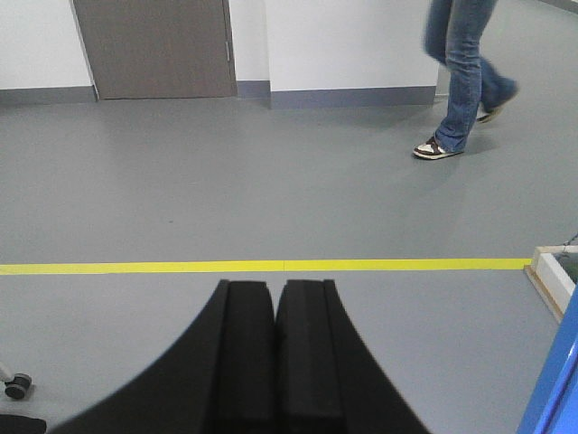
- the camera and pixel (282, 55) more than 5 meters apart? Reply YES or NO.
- NO
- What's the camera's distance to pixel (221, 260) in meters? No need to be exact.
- 1.5 meters
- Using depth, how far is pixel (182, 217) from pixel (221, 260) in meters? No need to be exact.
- 0.3 meters
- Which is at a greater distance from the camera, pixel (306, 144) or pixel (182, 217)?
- Pixel (306, 144)
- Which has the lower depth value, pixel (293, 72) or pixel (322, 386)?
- Pixel (322, 386)
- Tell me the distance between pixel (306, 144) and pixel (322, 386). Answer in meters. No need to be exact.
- 2.2 meters
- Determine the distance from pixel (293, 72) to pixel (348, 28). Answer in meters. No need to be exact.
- 0.4 meters
